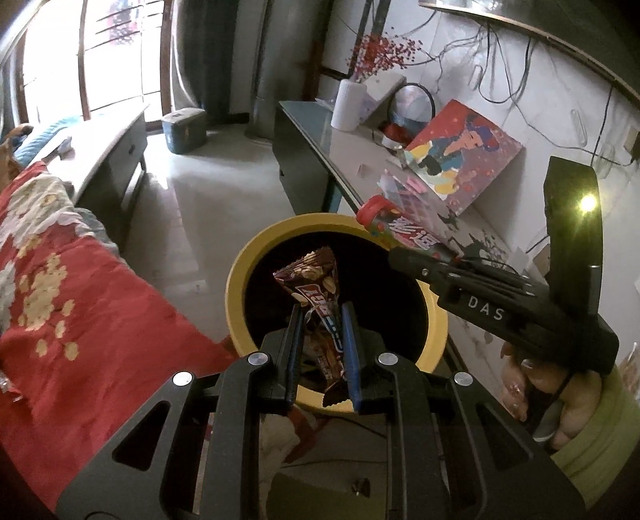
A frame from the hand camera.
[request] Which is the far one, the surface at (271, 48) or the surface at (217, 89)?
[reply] The surface at (217, 89)
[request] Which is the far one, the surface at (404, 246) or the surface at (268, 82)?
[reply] The surface at (268, 82)
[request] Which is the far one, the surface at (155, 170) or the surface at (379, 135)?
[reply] The surface at (155, 170)
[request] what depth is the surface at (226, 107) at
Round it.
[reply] 1.6 m
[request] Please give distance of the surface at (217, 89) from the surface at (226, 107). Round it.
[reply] 0.2 m
